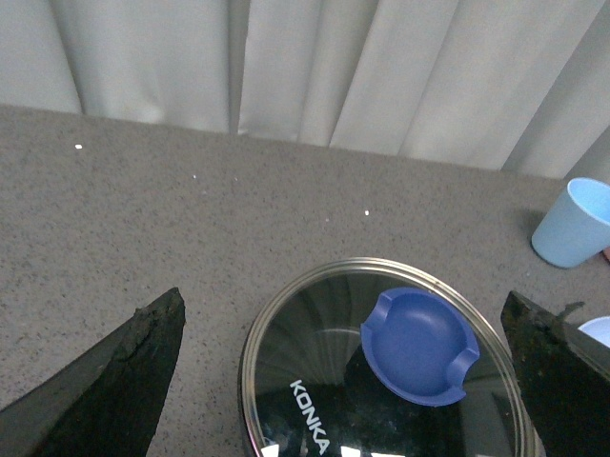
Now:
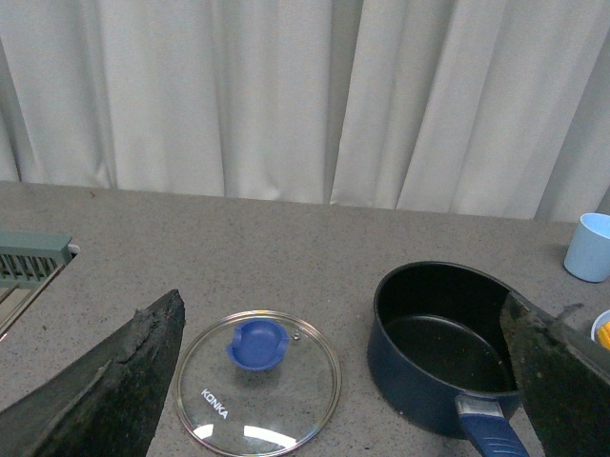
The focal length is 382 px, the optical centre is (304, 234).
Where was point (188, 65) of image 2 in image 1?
out of view
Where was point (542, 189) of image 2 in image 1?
[520, 134]
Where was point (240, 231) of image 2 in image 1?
[90, 175]
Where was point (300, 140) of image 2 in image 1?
[185, 33]
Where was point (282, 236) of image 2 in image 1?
[155, 185]
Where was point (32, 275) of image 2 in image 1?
out of view
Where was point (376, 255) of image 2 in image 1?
[288, 221]
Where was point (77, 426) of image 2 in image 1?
on the gripper
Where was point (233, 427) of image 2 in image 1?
out of view
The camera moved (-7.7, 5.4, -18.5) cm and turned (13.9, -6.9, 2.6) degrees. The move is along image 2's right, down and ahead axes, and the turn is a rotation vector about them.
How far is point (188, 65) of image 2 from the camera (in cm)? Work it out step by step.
Same point in image 1: out of view, so can't triangulate
Estimated depth ≈ 58.8 cm
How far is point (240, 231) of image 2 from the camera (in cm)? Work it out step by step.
Same point in image 1: (90, 175)
Lens distortion: small
Without the rotation = (90, 175) rotated by (-13.9, 6.9, -2.6) degrees = (148, 277)
Parallax in x = 148 - 240 = -92 px
Pixels from centre = 148 - 304 = -156 px
Depth = (focal length × move right - pixels from centre × move ahead) / parallax = (382 × (-7.7) - (-156) × (-18.5)) / (-92) = (-2941.4 - 2886) / (-92) = -5827.4 / (-92) = 63.3 cm
